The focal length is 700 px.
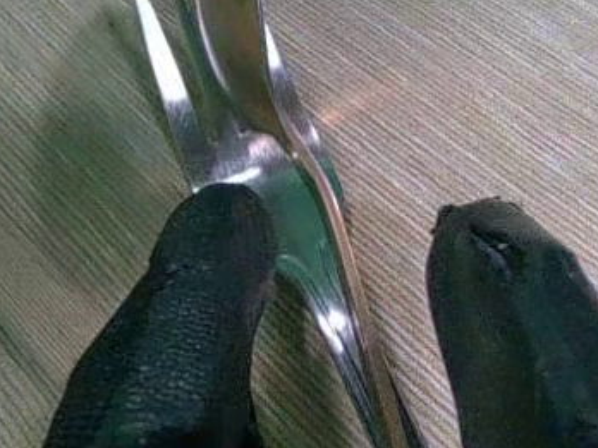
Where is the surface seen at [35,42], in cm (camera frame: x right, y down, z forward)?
(-5.8, -4.0, 15.1)

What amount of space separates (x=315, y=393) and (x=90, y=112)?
7.3cm

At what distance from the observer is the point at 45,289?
126 millimetres

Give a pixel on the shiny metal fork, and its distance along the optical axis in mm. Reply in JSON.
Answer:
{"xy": [158, 66], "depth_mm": 147}

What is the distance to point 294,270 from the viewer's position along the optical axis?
0.414ft

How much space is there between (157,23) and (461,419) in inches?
4.21

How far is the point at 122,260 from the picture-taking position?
0.420 feet

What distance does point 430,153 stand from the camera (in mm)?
137

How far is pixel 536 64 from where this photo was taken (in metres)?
0.146

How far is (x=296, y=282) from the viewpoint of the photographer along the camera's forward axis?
126mm

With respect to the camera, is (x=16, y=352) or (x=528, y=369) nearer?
(x=528, y=369)

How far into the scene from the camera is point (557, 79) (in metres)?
0.144

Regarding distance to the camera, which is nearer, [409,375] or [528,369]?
[528,369]

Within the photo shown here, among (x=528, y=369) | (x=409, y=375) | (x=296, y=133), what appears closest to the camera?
(x=528, y=369)

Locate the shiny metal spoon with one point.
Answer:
[227,7]

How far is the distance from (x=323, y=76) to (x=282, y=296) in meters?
0.049

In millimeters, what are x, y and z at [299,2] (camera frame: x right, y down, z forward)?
(0, -50, 154)

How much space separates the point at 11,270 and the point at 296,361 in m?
0.054

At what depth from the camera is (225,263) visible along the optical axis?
7.7 centimetres
